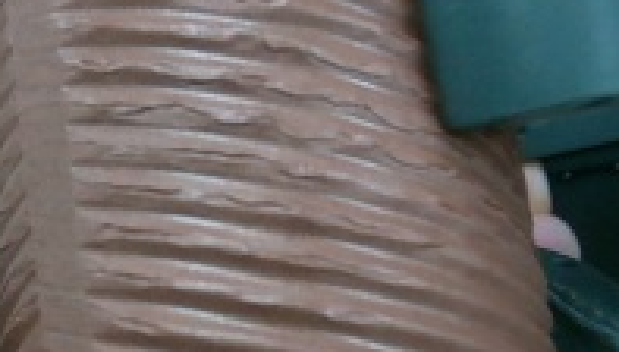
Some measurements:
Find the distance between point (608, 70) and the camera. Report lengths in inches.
~2.6 inches

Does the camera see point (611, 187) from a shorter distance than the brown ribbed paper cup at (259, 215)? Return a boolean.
false

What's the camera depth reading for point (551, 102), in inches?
~2.6 inches

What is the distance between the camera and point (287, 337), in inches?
~2.3 inches

